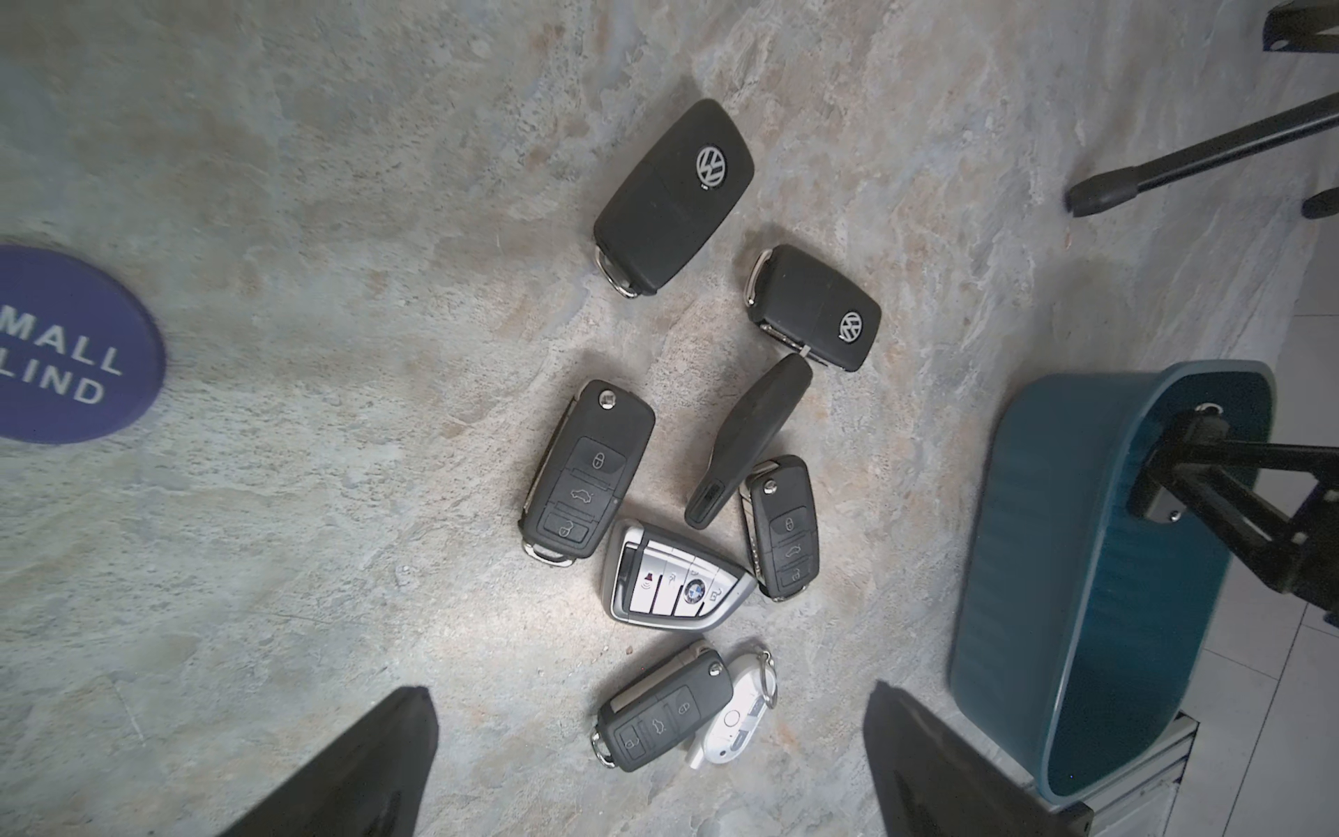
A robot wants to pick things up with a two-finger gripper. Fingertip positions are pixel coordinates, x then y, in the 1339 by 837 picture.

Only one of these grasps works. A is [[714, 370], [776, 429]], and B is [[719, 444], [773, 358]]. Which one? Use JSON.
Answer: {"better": "A", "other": "too_narrow"}

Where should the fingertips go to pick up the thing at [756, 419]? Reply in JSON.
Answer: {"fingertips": [[679, 377], [769, 475]]}

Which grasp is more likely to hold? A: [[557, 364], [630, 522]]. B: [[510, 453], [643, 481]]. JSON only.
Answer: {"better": "B", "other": "blocked"}

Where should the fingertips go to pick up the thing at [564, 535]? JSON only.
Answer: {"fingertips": [[500, 477], [658, 452]]}

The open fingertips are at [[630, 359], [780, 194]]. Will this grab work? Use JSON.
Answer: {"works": false, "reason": "misses"}

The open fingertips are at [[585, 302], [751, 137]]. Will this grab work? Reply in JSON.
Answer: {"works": true}

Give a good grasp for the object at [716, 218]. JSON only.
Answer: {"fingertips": [[611, 138], [711, 269]]}

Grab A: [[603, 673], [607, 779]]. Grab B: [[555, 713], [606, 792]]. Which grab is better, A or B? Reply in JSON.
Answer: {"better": "A", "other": "slips"}

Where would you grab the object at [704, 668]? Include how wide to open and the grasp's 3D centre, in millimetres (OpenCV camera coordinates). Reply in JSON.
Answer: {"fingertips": [[575, 760], [725, 635]], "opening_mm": 85, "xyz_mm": [0, 113, 219]}

